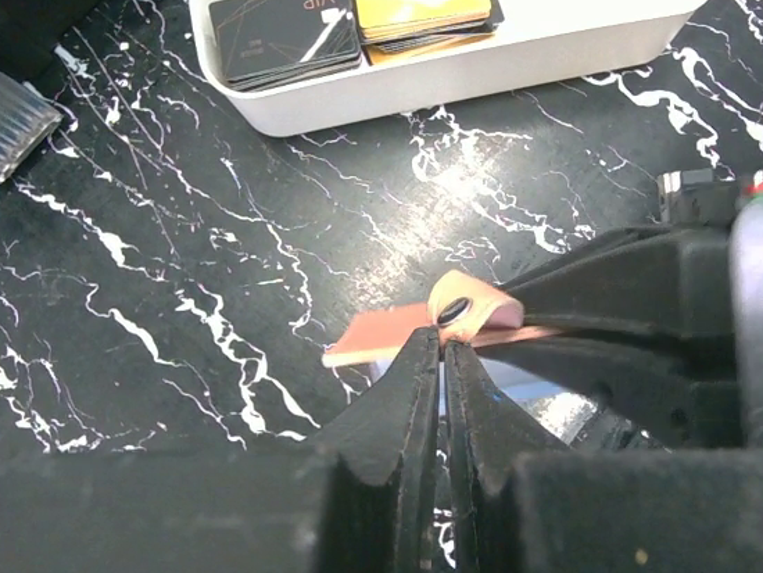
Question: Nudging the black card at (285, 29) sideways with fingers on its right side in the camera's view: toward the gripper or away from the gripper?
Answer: away from the gripper

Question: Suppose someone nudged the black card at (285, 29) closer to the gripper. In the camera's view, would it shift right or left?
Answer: right

